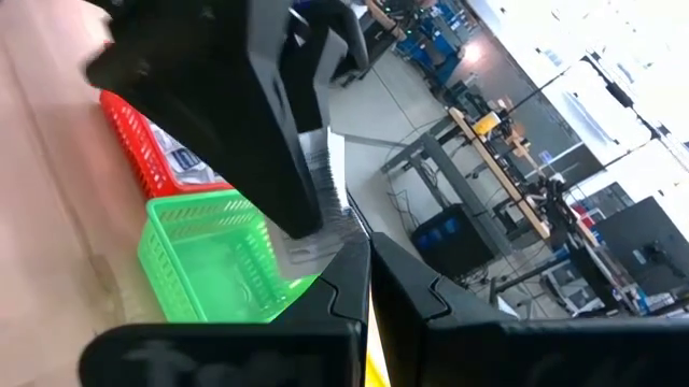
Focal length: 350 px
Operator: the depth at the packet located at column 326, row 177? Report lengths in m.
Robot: 0.121 metres.
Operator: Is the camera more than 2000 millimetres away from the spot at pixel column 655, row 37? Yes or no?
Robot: Yes.
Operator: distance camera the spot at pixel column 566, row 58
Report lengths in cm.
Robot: 387.7 centimetres.
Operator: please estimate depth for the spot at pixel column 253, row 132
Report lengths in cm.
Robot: 10.9 centimetres.
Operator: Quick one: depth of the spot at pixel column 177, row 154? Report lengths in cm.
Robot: 32.3 centimetres.
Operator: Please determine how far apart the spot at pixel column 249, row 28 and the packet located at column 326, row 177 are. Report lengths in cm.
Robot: 5.2 centimetres.
